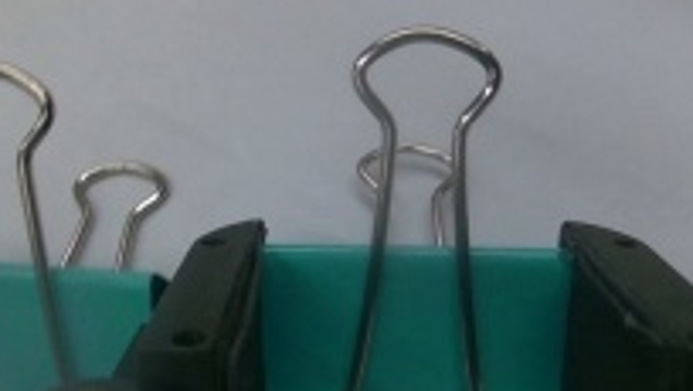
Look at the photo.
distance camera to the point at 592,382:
8.1 centimetres
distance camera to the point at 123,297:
10.0 centimetres
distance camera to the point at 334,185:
13.5 centimetres
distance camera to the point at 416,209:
13.1 centimetres
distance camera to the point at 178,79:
15.5 centimetres
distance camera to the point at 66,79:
15.8 centimetres
